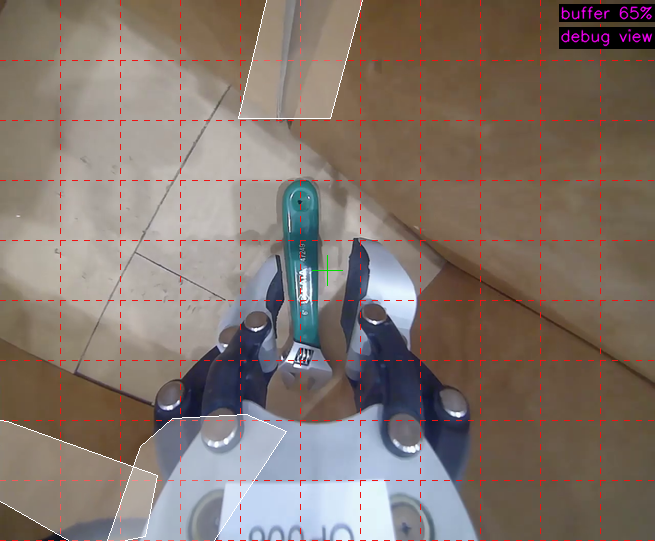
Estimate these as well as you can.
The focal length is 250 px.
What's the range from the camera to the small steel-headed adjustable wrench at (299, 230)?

about 138 millimetres

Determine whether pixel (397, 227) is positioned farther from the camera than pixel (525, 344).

yep

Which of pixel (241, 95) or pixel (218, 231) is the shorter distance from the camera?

pixel (241, 95)

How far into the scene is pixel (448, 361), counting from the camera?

about 138 millimetres

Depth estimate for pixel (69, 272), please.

about 143 millimetres

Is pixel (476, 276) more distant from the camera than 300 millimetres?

nope

